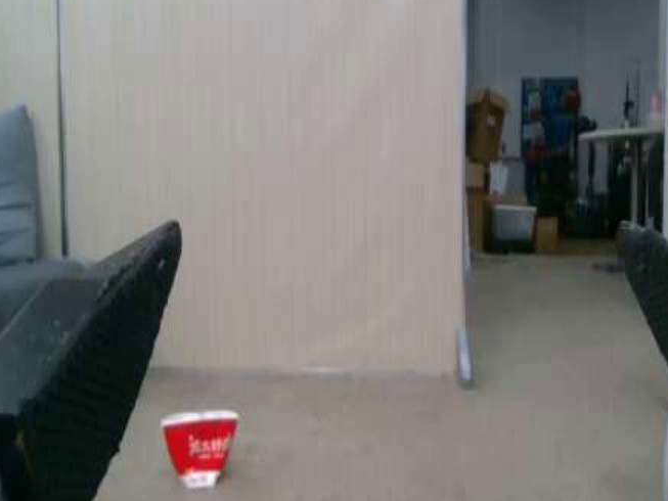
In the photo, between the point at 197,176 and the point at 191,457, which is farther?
the point at 197,176

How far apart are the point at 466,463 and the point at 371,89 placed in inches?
36.04

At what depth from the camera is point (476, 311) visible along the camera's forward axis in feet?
7.74

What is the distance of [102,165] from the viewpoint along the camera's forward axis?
1.68m

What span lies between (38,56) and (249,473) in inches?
50.50

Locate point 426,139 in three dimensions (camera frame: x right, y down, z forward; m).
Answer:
(0.299, -0.269, 1.593)

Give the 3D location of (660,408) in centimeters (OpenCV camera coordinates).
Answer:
(84.5, 30.7, 125.3)

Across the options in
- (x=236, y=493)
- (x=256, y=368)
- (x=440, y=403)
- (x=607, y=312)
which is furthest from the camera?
(x=607, y=312)

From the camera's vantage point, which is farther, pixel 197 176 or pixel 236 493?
pixel 197 176

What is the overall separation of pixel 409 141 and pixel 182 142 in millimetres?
745

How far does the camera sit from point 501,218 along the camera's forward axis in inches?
166.78

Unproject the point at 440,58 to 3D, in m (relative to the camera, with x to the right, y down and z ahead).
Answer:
(0.341, -0.460, 1.561)

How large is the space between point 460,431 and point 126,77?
131.7 centimetres

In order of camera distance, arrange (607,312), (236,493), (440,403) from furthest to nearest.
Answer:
1. (607,312)
2. (440,403)
3. (236,493)

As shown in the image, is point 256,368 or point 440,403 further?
point 256,368

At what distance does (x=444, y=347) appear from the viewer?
166.7cm

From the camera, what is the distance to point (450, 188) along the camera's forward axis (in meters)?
1.60

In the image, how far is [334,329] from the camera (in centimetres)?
169.0

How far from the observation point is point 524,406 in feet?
4.41

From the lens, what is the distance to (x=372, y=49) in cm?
157.4

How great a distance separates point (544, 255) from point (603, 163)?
2.30 m

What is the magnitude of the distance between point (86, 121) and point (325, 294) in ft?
2.96

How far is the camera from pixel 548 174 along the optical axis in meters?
6.06
